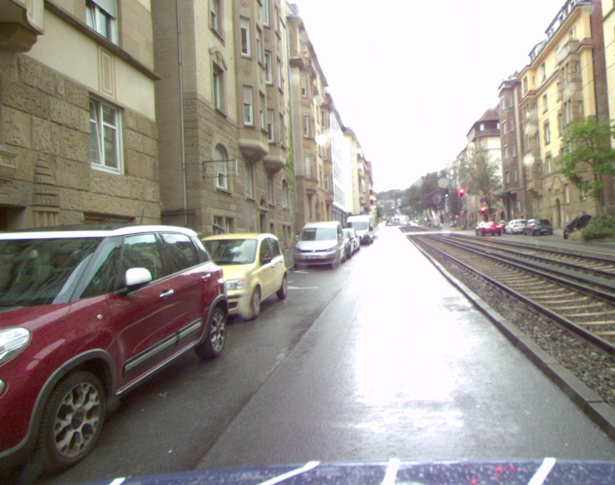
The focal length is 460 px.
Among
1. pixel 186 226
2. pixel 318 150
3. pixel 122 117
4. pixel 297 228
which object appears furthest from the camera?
pixel 318 150

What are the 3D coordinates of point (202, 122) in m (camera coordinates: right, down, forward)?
(-3.60, -4.44, 17.82)

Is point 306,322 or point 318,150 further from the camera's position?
point 318,150

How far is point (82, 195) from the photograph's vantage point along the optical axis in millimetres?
11237

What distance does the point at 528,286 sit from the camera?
36.4 feet

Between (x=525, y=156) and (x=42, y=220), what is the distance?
53625mm

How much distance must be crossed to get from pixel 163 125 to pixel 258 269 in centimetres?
1067

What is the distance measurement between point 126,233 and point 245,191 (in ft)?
31.1

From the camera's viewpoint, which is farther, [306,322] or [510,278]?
[510,278]

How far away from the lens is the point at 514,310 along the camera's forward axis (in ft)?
26.5

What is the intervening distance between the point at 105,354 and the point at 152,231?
10567 millimetres

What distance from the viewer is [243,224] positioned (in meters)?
21.6

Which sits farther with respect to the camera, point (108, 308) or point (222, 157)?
point (222, 157)

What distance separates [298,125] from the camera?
36.3m

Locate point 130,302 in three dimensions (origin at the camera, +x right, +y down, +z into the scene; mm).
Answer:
(-1369, 486, 4111)

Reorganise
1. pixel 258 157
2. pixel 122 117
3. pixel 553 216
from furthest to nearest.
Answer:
pixel 553 216
pixel 258 157
pixel 122 117

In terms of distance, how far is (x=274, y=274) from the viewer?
9.75 m

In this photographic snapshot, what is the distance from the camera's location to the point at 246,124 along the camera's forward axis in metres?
21.9

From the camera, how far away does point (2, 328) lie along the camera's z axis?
3617mm

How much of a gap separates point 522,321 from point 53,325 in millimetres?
6346

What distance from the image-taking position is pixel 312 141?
37654 millimetres

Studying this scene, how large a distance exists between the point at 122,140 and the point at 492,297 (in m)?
10.1

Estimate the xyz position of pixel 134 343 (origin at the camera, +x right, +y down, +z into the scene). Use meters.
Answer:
(-1.39, 0.85, 4.27)
